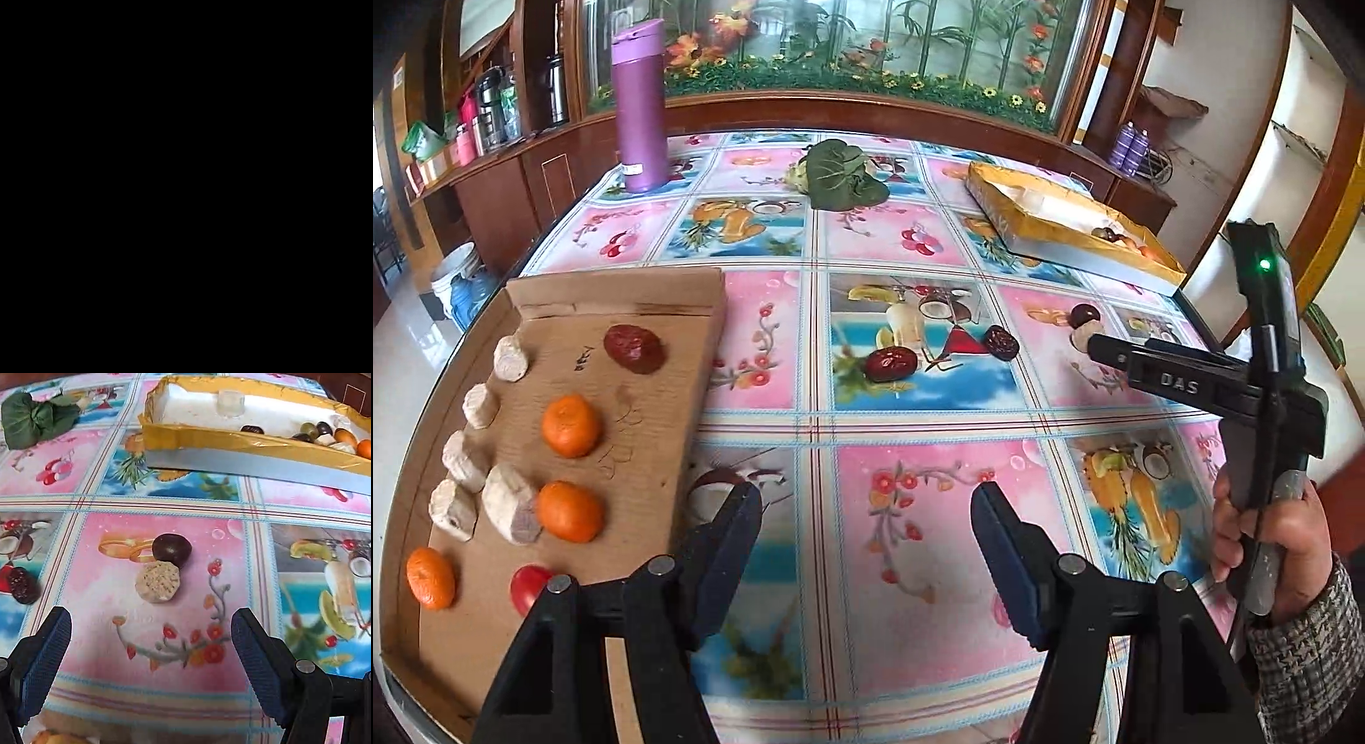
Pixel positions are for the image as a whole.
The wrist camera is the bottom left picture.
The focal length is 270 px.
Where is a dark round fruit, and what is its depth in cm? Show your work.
Pixel: (172, 550)
Edge pixels: (153, 541), (190, 555)
Size in pixels = √((190 - 153)² + (555 - 541)²) = 40 px
Actual size ≈ 2.5 cm
Distance = focal length · actual size / size in pixels = 270 · 2.5 / 40 = 16.9 cm
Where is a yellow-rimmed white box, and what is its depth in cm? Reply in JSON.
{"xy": [264, 460], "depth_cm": 21.2}
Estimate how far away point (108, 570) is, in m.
0.18
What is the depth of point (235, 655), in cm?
13.8
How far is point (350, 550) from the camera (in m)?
0.17
